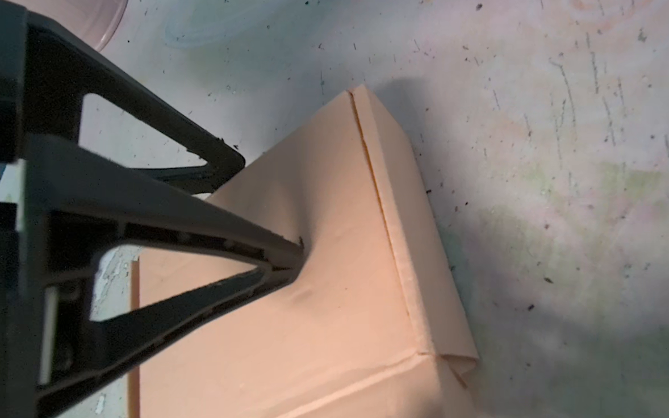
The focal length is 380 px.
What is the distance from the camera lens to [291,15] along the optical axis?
0.940ft

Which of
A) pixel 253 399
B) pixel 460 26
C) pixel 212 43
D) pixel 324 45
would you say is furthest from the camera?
pixel 212 43

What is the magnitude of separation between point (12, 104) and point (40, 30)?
4.1 cm

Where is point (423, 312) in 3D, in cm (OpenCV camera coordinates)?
(2.7, 2.9, 11.1)

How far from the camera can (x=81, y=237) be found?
3.89 inches

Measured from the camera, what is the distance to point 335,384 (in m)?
0.121

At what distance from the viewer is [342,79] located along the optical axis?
0.232 m

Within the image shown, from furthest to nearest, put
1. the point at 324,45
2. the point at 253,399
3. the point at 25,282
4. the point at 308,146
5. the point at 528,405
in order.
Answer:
the point at 324,45
the point at 308,146
the point at 253,399
the point at 528,405
the point at 25,282

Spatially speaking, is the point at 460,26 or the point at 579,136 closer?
the point at 579,136

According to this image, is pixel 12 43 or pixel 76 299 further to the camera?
pixel 12 43

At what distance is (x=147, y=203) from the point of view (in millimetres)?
104

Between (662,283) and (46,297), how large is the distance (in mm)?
164

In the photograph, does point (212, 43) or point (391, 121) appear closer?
point (391, 121)

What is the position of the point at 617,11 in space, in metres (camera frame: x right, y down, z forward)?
(0.113, -0.074, 0.139)

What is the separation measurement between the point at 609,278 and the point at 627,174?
0.036 m

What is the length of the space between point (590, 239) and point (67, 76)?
7.28 inches

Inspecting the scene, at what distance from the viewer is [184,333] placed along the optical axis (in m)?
0.131

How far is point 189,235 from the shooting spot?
117 mm

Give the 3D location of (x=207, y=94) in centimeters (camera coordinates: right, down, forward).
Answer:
(-9.1, -7.9, 32.5)

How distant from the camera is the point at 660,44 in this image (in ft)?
0.410

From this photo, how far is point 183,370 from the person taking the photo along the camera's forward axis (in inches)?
6.72

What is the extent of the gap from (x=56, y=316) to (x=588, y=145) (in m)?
0.167
